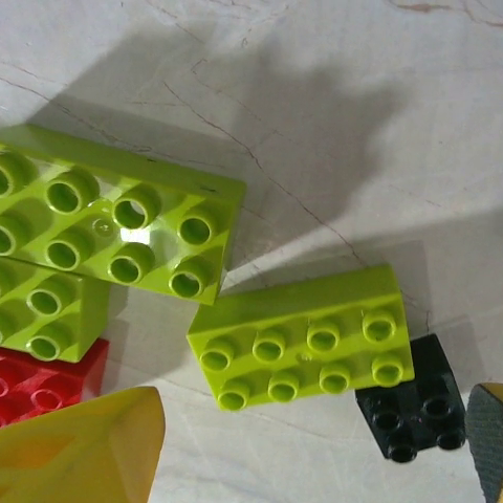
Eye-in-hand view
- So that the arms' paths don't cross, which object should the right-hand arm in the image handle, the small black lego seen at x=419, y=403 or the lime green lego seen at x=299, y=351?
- the small black lego
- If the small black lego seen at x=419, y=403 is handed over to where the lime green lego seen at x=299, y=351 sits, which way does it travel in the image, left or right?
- left
